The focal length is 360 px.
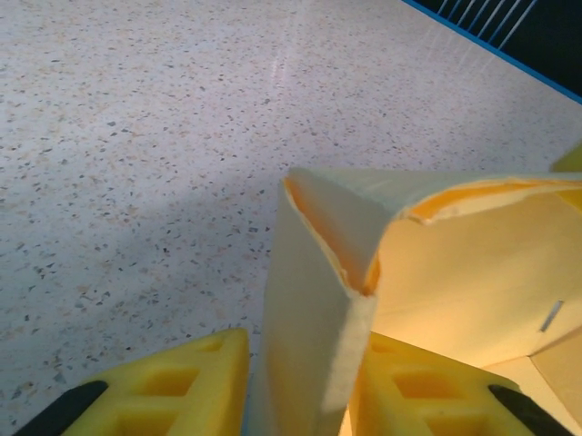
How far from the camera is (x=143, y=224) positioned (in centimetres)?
16.9

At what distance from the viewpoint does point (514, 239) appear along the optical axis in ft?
0.412

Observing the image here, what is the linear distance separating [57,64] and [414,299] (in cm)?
25.2

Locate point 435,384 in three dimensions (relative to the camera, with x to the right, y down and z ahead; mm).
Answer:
(28, 33, 69)

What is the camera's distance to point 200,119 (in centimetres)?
22.9

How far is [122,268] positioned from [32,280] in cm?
3.3

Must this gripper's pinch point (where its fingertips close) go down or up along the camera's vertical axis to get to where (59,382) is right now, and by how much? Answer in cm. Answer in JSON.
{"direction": "down", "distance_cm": 2.3}

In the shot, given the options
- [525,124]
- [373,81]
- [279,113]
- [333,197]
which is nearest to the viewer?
[333,197]

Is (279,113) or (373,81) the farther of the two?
(373,81)

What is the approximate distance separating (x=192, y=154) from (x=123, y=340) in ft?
0.363

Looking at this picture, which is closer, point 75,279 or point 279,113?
point 75,279

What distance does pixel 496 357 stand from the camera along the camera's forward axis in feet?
0.573

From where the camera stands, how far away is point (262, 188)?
0.206 meters

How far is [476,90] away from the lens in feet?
1.276

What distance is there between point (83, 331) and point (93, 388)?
0.085 metres

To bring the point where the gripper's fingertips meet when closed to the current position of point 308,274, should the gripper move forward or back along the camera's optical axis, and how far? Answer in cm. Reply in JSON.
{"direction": "back", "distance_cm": 2.3}

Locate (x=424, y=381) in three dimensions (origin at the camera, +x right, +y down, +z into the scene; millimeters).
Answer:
(27, 33, 70)

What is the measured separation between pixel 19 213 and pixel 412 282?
0.552 ft

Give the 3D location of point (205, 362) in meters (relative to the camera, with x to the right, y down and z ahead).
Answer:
(-0.017, 0.029, 0.071)

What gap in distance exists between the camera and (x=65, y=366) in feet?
0.409

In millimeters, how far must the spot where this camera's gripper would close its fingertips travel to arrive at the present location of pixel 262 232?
98

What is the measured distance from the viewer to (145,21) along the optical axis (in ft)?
0.941

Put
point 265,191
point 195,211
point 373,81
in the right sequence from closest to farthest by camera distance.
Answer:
1. point 195,211
2. point 265,191
3. point 373,81

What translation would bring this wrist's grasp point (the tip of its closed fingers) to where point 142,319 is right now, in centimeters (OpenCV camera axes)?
(-6.1, 0.7, 4.9)

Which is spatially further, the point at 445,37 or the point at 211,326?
the point at 445,37

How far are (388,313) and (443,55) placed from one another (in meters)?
0.408

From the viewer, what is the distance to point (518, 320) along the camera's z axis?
0.524ft
